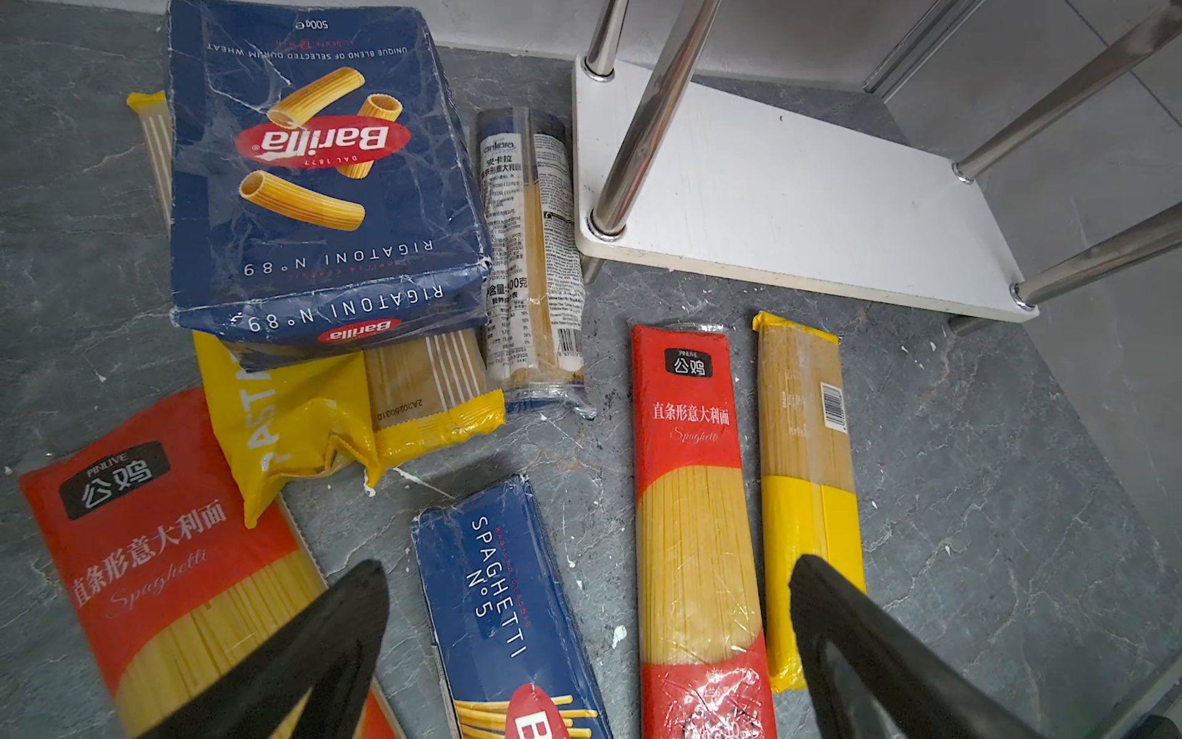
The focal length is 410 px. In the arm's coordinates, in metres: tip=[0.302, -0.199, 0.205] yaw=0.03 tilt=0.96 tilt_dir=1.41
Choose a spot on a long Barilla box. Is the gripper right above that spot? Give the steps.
Long Barilla box: at (505, 608)
Where the gripper would land: (512, 580)
Gap right in the image ≈ -0.002 m
Gap up in the image ≈ -0.013 m
Image right, in the arm's axes = (cos(yaw), sin(yaw)) = (cos(0.03), sin(0.03)) = (1.000, 0.030)
Image up, in the arm's axes = (-sin(yaw), cos(yaw)) = (-0.030, 1.000)
Move = gap right * image right + gap up * image up = -0.002 * (1.000, 0.030) + (-0.013) * (-0.030, 1.000) = (-0.002, -0.013) m
New position = tip + move = (0.302, -0.199) + (-0.002, -0.013) = (0.300, -0.212) m
Distance to move = sqrt((-0.002)^2 + (-0.013)^2) = 0.013 m
Lined up (within 0.02 m)? 0.013 < 0.02, so yes
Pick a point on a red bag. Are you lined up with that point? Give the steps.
Red bag: at (694, 512)
Where the gripper would land: (512, 580)
Gap right in the image ≈ 0.124 m
Gap up in the image ≈ 0.037 m
Image right, in the arm's axes = (cos(yaw), sin(yaw)) = (cos(0.03), sin(0.03)) = (1.000, 0.030)
Image up, in the arm's axes = (-sin(yaw), cos(yaw)) = (-0.030, 1.000)
Move = gap right * image right + gap up * image up = 0.124 * (1.000, 0.030) + 0.037 * (-0.030, 1.000) = (0.123, 0.041) m
New position = tip + move = (0.302, -0.199) + (0.123, 0.041) = (0.425, -0.158) m
Distance to move = sqrt(0.123^2 + 0.041^2) = 0.130 m
Lined up (within 0.02 m)? 0.130 >= 0.02, so no
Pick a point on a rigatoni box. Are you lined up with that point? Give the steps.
Rigatoni box: at (321, 167)
Where the gripper would land: (512, 580)
Gap right in the image ≈ -0.127 m
Gap up in the image ≈ 0.193 m
Image right, in the arm's axes = (cos(yaw), sin(yaw)) = (cos(0.03), sin(0.03)) = (1.000, 0.030)
Image up, in the arm's axes = (-sin(yaw), cos(yaw)) = (-0.030, 1.000)
Move = gap right * image right + gap up * image up = -0.127 * (1.000, 0.030) + 0.193 * (-0.030, 1.000) = (-0.133, 0.189) m
New position = tip + move = (0.302, -0.199) + (-0.133, 0.189) = (0.169, -0.010) m
Distance to move = sqrt((-0.133)^2 + 0.189^2) = 0.231 m
Lined up (within 0.02 m)? 0.231 >= 0.02, so no
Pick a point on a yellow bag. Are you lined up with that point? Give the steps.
Yellow bag: at (805, 460)
Where the gripper would land: (512, 580)
Gap right in the image ≈ 0.225 m
Gap up in the image ≈ 0.075 m
Image right, in the arm's axes = (cos(yaw), sin(yaw)) = (cos(0.03), sin(0.03)) = (1.000, 0.030)
Image up, in the arm's axes = (-sin(yaw), cos(yaw)) = (-0.030, 1.000)
Move = gap right * image right + gap up * image up = 0.225 * (1.000, 0.030) + 0.075 * (-0.030, 1.000) = (0.223, 0.082) m
New position = tip + move = (0.302, -0.199) + (0.223, 0.082) = (0.525, -0.117) m
Distance to move = sqrt(0.223^2 + 0.082^2) = 0.238 m
Lined up (within 0.02 m)? 0.238 >= 0.02, so no
